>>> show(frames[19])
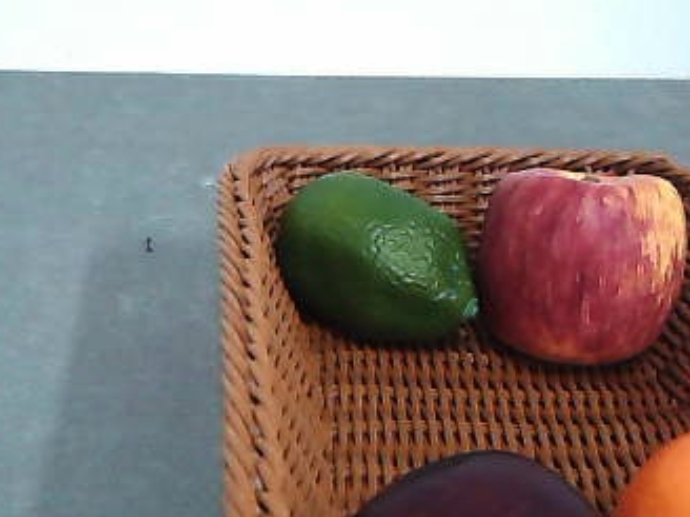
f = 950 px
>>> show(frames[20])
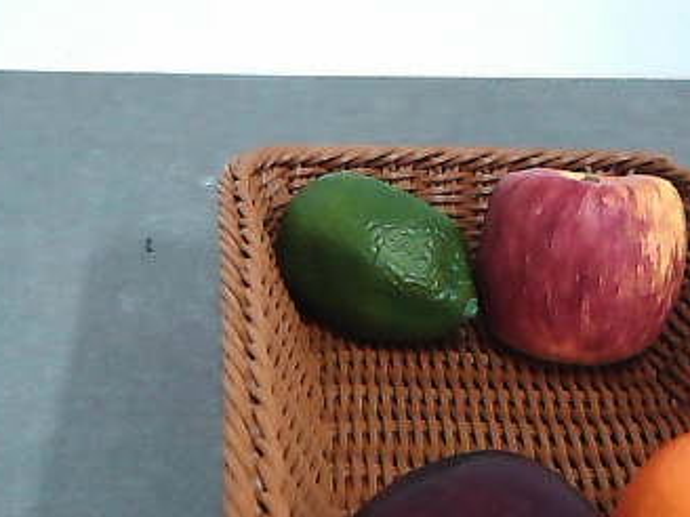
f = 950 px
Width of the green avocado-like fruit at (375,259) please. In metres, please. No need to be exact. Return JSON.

{"estimate_m": 0.06}

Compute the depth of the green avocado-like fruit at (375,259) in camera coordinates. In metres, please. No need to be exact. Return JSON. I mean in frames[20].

{"estimate_m": 0.35}

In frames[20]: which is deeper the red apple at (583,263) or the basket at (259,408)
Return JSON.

{"estimate": "red apple"}

